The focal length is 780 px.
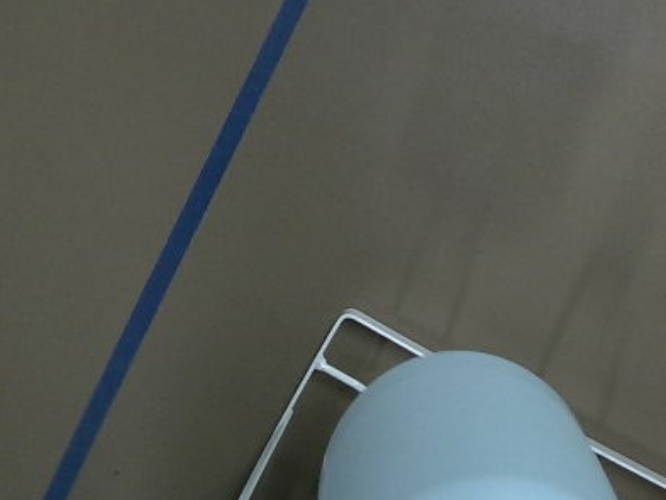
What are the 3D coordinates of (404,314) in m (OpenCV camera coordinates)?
(0.033, 0.029, 0.360)

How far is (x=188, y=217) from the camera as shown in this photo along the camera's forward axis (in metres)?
0.366

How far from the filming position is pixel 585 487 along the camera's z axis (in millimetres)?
157

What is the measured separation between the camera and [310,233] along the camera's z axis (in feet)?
1.185

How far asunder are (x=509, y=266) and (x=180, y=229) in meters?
0.151

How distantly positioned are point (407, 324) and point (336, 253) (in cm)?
4.6

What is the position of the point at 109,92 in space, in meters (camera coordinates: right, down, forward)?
(-0.101, -0.072, 0.365)

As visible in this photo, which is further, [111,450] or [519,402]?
[111,450]

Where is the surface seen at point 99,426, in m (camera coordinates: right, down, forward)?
(-0.107, 0.081, 0.380)

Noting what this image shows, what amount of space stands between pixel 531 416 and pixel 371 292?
18.8 centimetres

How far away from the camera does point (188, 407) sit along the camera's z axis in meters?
0.374

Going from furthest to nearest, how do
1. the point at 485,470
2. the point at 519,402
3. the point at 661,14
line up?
the point at 661,14 > the point at 519,402 > the point at 485,470

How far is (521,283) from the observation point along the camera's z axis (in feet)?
1.159

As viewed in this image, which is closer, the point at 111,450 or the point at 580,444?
the point at 580,444

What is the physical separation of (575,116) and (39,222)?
0.249 metres

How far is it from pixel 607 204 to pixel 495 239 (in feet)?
0.176

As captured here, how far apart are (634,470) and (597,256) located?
9.9cm

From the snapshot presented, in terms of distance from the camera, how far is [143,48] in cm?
36.1

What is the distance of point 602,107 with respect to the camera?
34.2 centimetres

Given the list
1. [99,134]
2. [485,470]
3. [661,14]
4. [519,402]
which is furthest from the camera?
[99,134]

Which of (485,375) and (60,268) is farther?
(60,268)

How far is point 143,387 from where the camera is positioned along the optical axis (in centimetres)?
37.6

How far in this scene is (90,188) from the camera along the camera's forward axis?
37.0cm
